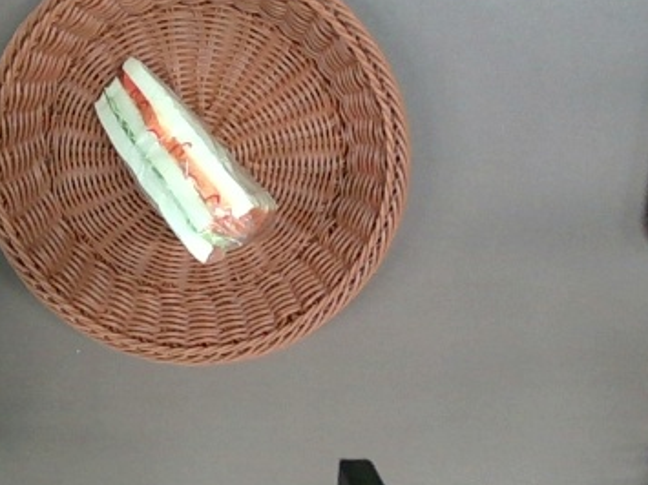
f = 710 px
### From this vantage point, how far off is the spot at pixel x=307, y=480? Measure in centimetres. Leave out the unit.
62.8

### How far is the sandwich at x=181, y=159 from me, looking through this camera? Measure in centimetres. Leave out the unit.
42.5

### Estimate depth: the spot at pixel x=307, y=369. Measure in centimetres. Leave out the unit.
59.4

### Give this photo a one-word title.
Lunch

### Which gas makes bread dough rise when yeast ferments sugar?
Carbon dioxide

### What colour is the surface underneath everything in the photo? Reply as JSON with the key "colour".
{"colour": "grey"}

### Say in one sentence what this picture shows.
A wrapped sandwich lies in a round, reddish-brown wicker basket on a plain grey surface, seen from above.

